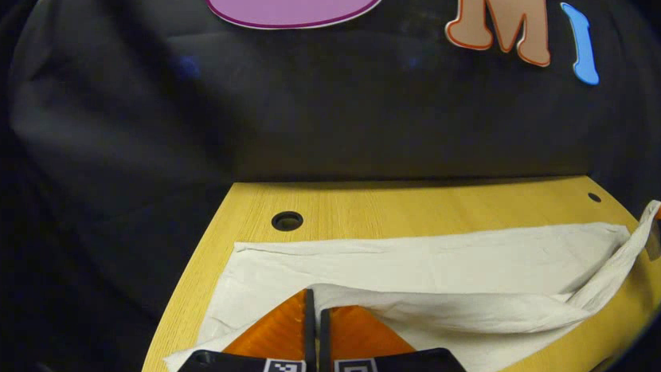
Q1. Estimate the distance from the camera to point (279, 99).
Options: 79.6 centimetres | 36.5 centimetres
A1. 36.5 centimetres

Q2. which is deeper point (134, 187) or point (309, 339)
Options: point (134, 187) | point (309, 339)
A2. point (134, 187)

Q3. please estimate depth for point (282, 206)
Options: 20.2 centimetres | 9.2 centimetres | 44.3 centimetres
A3. 44.3 centimetres

Q4. What depth does the camera see point (248, 29) at?
Options: 28.3 centimetres | 97.3 centimetres | 180.4 centimetres | 52.4 centimetres
A4. 28.3 centimetres

Q5. Depth to point (346, 147), please.
Options: 43.2 centimetres | 23.4 centimetres | 79.5 centimetres
A5. 43.2 centimetres

Q6. Estimate depth: point (142, 195).
Options: 39.2 centimetres | 65.2 centimetres
A6. 39.2 centimetres

